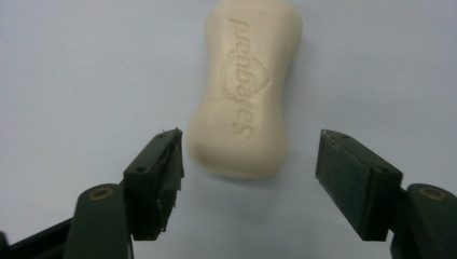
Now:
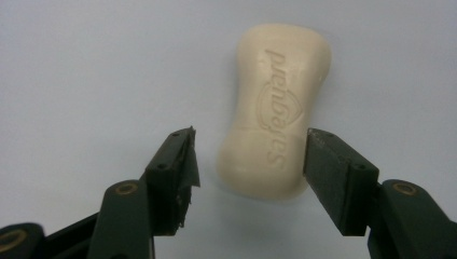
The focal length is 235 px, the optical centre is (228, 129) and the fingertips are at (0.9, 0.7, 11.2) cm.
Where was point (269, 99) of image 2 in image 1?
[234, 68]
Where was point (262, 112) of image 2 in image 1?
[227, 81]
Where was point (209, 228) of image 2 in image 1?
[186, 214]
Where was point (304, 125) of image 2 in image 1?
[272, 94]
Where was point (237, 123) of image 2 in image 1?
[203, 95]
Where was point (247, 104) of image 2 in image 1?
[211, 74]
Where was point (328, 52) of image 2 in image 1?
[297, 18]
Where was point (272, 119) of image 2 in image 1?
[237, 88]
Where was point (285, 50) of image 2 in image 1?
[249, 17]
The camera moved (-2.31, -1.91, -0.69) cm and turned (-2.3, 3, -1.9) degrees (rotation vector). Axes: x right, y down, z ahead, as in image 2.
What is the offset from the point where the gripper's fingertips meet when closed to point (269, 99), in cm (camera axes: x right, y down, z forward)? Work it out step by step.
In image 1: (234, 68)
Lens distortion: small
With the camera's turn undone = (234, 68) rotated by (2.3, -3, 1.9) degrees = (224, 58)
Disparity in x = 224 − 269 = -45 px
Pixels from centre = 224 − 228 = -4 px
Depth = (focal length × move right − pixels from centre × move ahead) ÷ disparity = (235 × (-2.31) − (-4) × (-0.69)) ÷ (-45) = (-542.85 − 2.76) ÷ (-45) = -545.61 ÷ (-45) = 12.1 cm
Right of the camera = (x − centre x) × depth ÷ focal length = (269 − 228) × 12.1 ÷ 235 = 2.1 cm
Down from the camera = (y − centre y) × depth ÷ focal length = (99 − 129) × 12.1 ÷ 235 = -1.5 cm
From the fingertips = (right, down, depth) − fingertips = (2.1, -1.5, 12.1) − (0.9, 0.7, 11.2) = (1.2, -2.2, 0.9) cm
If I closed now, would that point be between the fingertips? no
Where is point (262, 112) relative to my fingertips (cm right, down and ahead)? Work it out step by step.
In image 1: (227, 81)
Lens distortion: small
With the camera's turn undone = (227, 81) rotated by (2.3, -3, 1.9) degrees = (216, 71)
Disparity in x = 216 − 262 = -46 px
Pixels from centre = 216 − 228 = -12 px
Depth = (focal length × move right − pixels from centre × move ahead) ÷ disparity = (235 × (-2.31) − (-12) × (-0.69)) ÷ (-46) = (-542.85 − 8.28) ÷ (-46) = -551.13 ÷ (-46) = 12.0 cm
Right of the camera = (x − centre x) × depth ÷ focal length = (262 − 228) × 12.0 ÷ 235 = 1.7 cm
Down from the camera = (y − centre y) × depth ÷ focal length = (112 − 129) × 12.0 ÷ 235 = -0.9 cm
From the fingertips = (right, down, depth) − fingertips = (1.7, -0.9, 12.0) − (0.9, 0.7, 11.2) = (0.8, -1.6, 0.8) cm
If I closed now, would that point be between the fingertips? maybe
